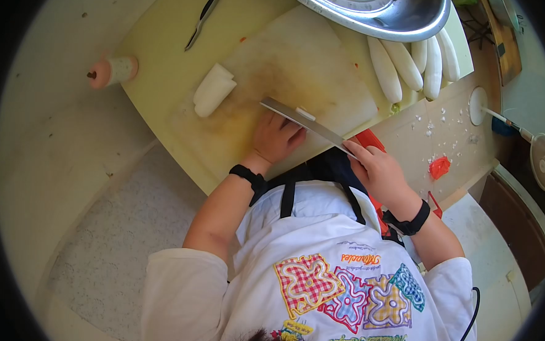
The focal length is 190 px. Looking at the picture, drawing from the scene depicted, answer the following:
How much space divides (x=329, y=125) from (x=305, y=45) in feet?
0.63

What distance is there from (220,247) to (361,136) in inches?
33.24

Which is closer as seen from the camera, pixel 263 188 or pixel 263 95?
pixel 263 95

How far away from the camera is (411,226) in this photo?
0.843ft

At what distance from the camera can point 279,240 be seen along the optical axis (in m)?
0.27

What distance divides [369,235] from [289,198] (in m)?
0.17

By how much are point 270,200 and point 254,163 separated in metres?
0.09

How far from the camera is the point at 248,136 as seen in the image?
429 mm

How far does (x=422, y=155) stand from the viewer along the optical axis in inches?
51.29

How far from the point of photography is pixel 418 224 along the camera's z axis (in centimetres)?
24.7

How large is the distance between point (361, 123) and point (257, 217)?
0.33m

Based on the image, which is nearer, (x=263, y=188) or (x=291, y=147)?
(x=291, y=147)

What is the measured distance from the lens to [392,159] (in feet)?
0.92

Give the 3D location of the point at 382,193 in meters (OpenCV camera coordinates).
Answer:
(0.188, 0.040, 0.282)

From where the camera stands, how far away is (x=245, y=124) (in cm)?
41.3

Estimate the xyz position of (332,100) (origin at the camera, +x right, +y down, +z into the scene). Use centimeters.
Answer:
(13.1, -15.5, 38.0)

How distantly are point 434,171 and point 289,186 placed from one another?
1.80 meters

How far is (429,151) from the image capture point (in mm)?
1279

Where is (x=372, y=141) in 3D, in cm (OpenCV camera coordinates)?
(51.3, -14.8, 86.8)

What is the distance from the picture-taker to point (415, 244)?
0.26m
